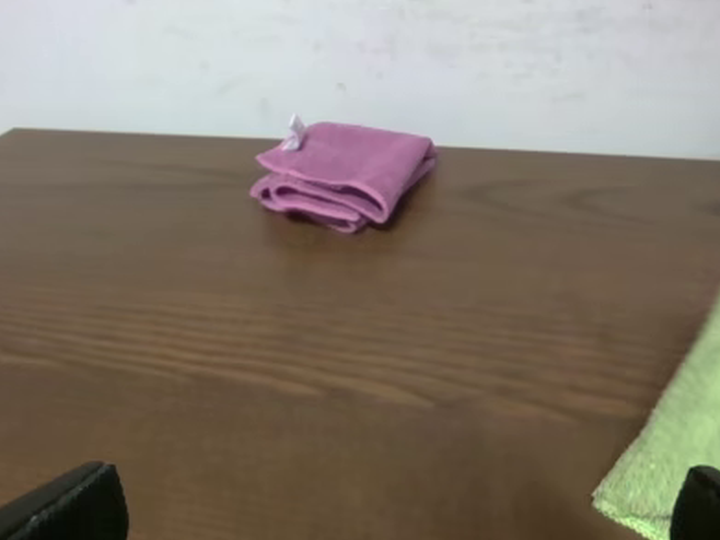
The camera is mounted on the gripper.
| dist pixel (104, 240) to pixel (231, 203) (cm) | 10.6 |
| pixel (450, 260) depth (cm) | 43.5 |
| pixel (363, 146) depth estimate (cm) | 51.6 |
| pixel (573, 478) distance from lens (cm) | 27.5 |
